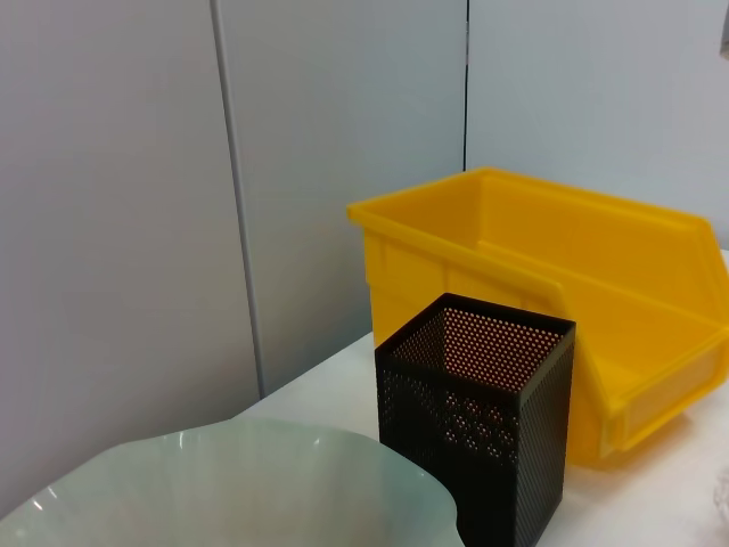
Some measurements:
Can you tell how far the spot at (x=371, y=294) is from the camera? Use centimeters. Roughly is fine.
It's about 50 cm away.
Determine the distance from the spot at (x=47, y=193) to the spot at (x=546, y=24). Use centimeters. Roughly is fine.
It comes to 54 cm.
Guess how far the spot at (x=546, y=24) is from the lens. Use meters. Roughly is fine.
Close to 0.71 m.
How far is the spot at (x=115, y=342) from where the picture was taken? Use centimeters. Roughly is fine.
It's roughly 42 cm from the lens.
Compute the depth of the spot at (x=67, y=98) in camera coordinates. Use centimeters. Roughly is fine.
About 36 cm from the camera.
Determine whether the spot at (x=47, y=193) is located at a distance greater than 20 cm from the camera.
Yes.
